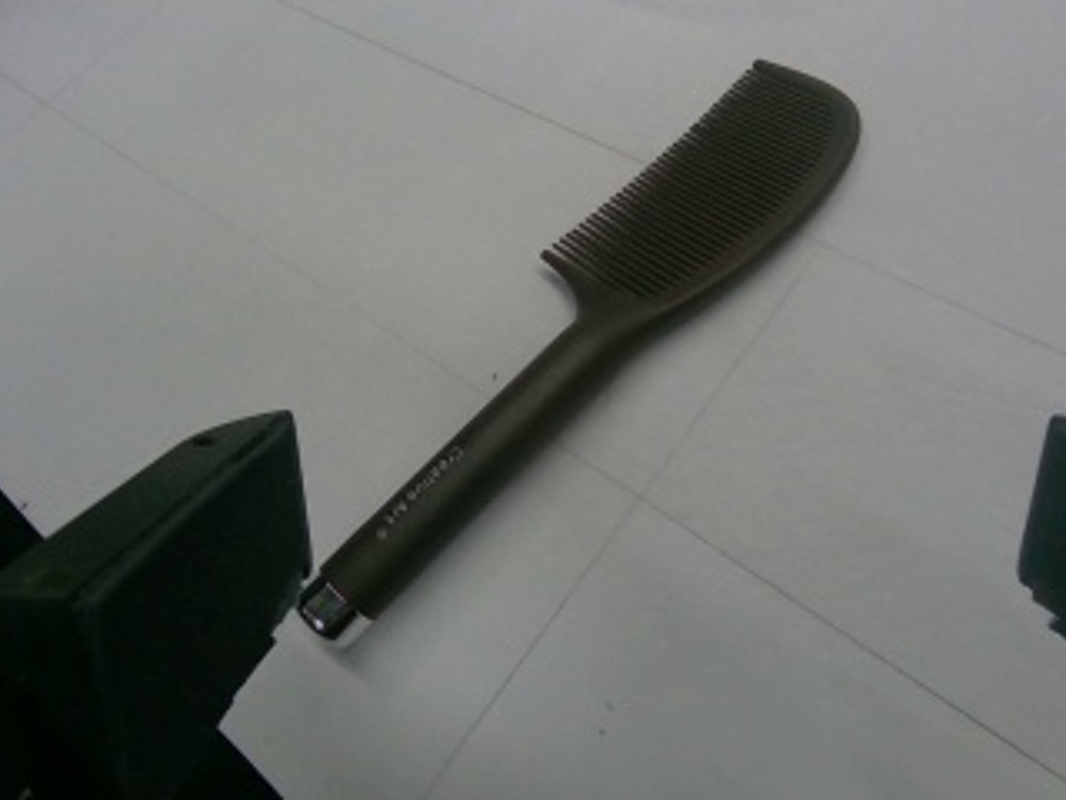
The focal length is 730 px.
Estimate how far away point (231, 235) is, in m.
0.251
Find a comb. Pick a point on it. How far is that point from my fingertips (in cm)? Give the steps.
Where the fingertips would meet: at (652, 441), depth ≈ 11.2 cm
Comb: at (727, 191), depth ≈ 22.0 cm
Forward = object depth − fingertip depth = 22.0 − 11.2 = 10.8 cm
Right of the fingertips ≈ 3.1 cm
Down from the fingertips ≈ -7.0 cm
Total distance = √(forward² + right² + down²) = √(10.8² + 3.1² + (-7.0)²) = 13.2 cm
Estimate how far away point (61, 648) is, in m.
0.056
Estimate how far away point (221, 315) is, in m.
0.237
